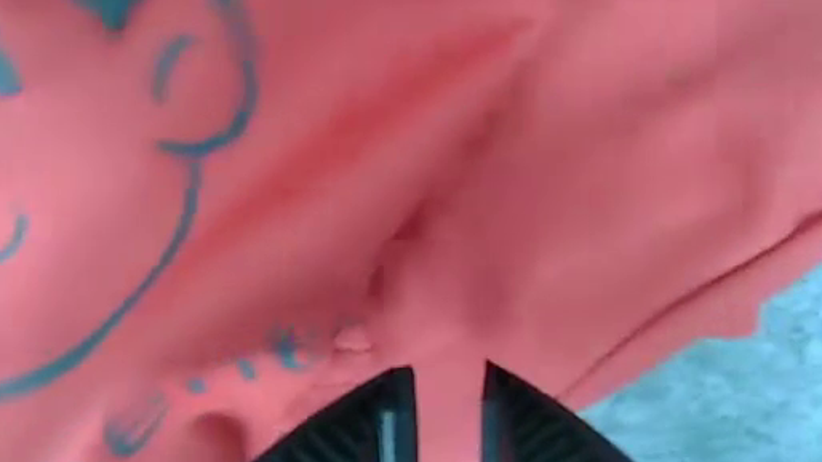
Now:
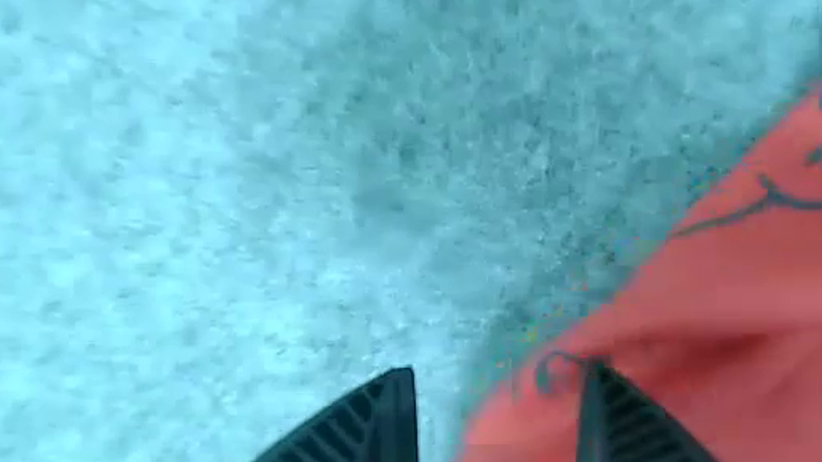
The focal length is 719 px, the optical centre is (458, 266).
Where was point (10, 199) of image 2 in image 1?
out of view
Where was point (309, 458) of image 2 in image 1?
on the gripper
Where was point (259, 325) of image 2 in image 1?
out of view
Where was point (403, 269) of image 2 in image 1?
out of view
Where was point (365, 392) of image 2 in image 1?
on the gripper
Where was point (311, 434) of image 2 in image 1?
on the gripper
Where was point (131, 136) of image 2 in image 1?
out of view
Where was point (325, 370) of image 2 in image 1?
out of view
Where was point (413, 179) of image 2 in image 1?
out of view
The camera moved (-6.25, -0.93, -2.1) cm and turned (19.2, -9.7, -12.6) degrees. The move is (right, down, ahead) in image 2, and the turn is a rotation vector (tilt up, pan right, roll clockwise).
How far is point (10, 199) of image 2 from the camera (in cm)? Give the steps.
Match in image 1: out of view, so can't triangulate
Depth: about 18.0 cm
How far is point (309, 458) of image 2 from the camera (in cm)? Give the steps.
Match in image 1: it moves with the camera, so can't triangulate
Depth: about 10.5 cm
